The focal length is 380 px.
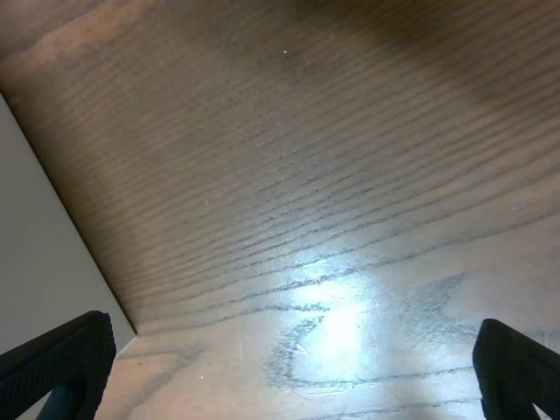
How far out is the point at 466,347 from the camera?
197 mm

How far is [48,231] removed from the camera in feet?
0.697

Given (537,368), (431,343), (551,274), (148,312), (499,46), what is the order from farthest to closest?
1. (148,312)
2. (431,343)
3. (551,274)
4. (499,46)
5. (537,368)

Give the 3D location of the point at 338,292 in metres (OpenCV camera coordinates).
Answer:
(0.032, 0.045, 0.205)

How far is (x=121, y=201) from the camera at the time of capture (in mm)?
222

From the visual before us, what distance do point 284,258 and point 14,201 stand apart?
146 millimetres

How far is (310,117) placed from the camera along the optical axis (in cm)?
18.3

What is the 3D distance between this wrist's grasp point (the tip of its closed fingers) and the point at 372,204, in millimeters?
109

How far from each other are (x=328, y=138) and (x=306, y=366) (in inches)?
5.29

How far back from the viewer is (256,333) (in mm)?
226

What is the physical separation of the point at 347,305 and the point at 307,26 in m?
0.142

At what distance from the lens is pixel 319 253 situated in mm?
202

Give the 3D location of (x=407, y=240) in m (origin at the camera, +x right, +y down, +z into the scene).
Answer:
(0.064, 0.016, 0.189)

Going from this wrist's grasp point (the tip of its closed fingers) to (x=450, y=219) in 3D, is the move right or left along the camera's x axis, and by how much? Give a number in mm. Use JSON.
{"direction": "right", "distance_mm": 81}

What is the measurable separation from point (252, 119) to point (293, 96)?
0.024 metres

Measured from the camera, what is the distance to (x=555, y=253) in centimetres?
17.4

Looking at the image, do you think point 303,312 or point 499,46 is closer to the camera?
point 499,46

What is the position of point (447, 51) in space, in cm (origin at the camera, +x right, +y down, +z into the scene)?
(7.3, -6.9, 16.1)

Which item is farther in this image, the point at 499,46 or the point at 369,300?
the point at 369,300

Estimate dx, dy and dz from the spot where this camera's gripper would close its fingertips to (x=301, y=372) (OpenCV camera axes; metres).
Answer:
(0.011, 0.063, 0.131)

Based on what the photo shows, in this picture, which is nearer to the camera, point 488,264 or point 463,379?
point 488,264

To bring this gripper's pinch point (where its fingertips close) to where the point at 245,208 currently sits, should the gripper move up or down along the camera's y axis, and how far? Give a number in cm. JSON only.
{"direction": "up", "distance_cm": 3.5}

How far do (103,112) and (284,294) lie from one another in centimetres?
14.2

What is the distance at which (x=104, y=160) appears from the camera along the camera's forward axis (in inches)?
8.55

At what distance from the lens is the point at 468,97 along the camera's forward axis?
0.539ft

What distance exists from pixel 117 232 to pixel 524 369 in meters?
0.214

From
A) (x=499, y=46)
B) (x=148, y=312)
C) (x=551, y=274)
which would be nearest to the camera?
(x=499, y=46)
